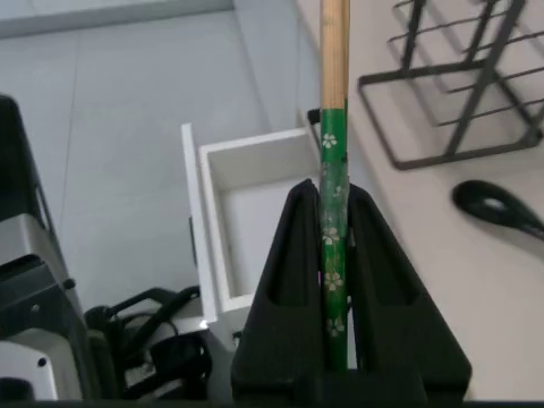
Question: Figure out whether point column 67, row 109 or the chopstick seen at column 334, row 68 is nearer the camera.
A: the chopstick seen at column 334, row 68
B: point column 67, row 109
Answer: A

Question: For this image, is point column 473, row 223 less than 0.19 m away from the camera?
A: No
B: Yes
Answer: A

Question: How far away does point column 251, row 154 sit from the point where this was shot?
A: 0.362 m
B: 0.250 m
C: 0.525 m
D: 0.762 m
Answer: D

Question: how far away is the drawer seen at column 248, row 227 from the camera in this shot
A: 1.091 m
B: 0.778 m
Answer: B

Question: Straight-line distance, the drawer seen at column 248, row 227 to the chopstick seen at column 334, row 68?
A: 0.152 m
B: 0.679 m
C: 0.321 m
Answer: B

